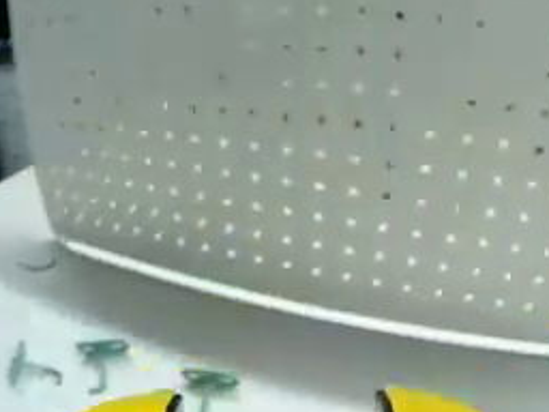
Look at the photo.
the pegboard at pixel (442, 78) observed depth: 27.0 centimetres.
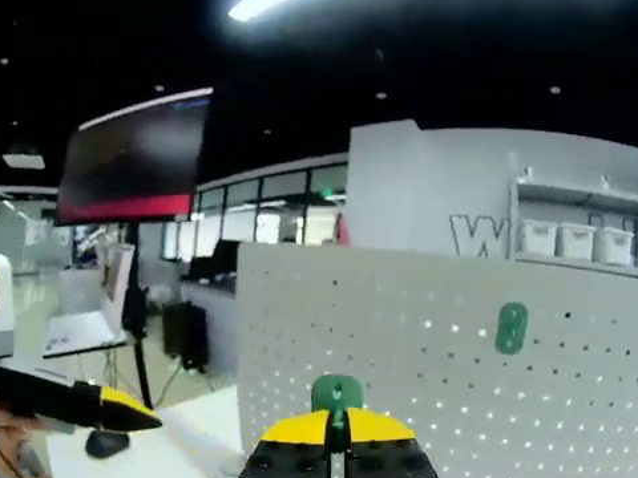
the green hook assembly at pixel (335, 396) observed depth: 11.6 centimetres.
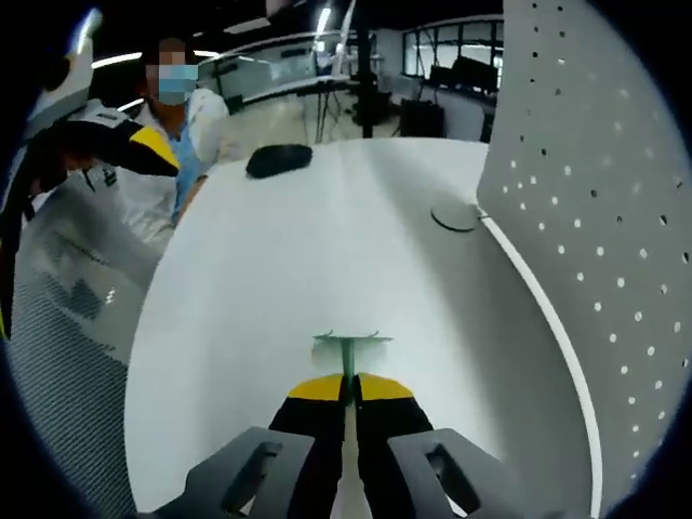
the hook at pixel (348, 344) observed depth: 13.0 centimetres.
